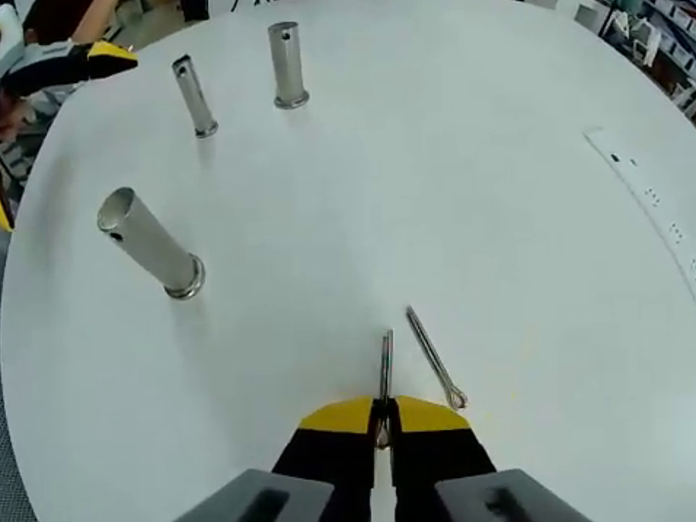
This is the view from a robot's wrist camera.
Work out how far the loose cotter pin at (x=436, y=359) is from the camera's viewpoint. (Unit: centimeters) Number only.
13.6
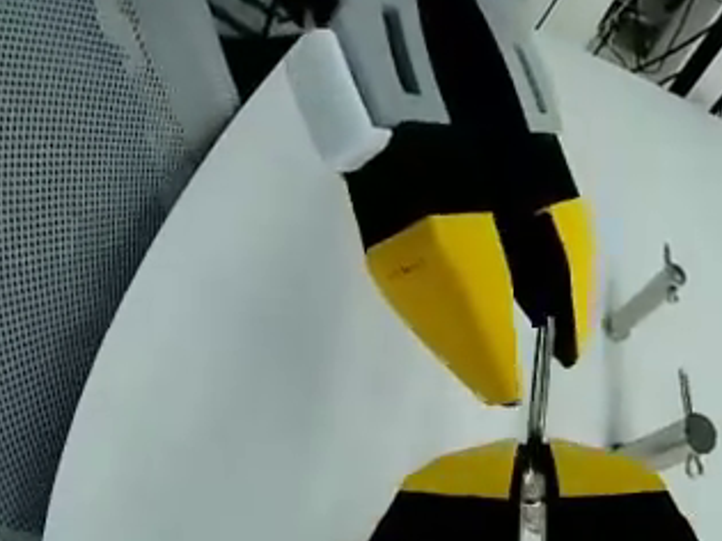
Work out how far the spot at pixel (x=383, y=49) is from the camera's viewpoint. (Unit: centimeters) Number only.
10.4
